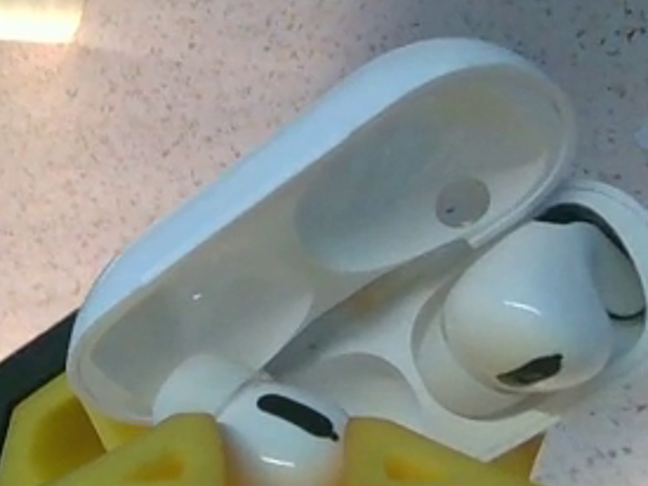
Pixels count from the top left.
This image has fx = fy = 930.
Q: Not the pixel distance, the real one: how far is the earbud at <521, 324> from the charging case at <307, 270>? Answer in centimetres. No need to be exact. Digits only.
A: 2
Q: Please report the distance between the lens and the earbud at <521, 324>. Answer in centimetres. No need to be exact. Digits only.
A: 9
